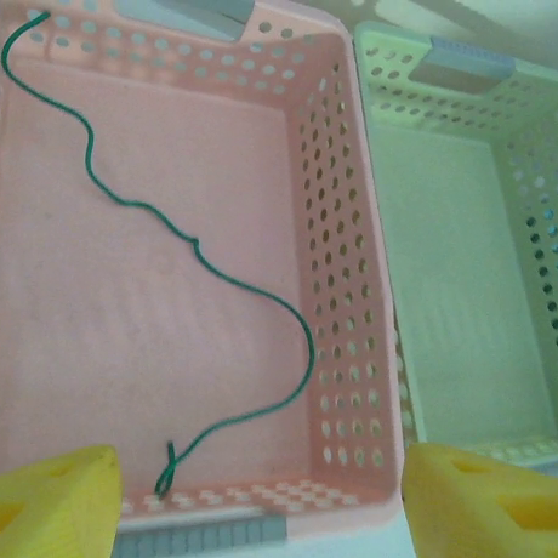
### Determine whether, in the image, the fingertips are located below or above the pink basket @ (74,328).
Below.

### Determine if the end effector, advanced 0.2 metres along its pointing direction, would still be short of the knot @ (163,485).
No.

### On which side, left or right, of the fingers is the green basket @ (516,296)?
Right.

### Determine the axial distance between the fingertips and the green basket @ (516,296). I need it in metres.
0.290 metres.

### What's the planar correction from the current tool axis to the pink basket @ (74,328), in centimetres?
10.4 centimetres to the left / 6.3 centimetres down.

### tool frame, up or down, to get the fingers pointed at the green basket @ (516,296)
Down.

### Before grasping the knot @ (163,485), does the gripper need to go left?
Yes.

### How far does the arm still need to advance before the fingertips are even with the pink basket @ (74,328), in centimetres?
16.3 centimetres.

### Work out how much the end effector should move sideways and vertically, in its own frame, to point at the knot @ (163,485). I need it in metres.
0.053 metres to the left / 0.138 metres down.

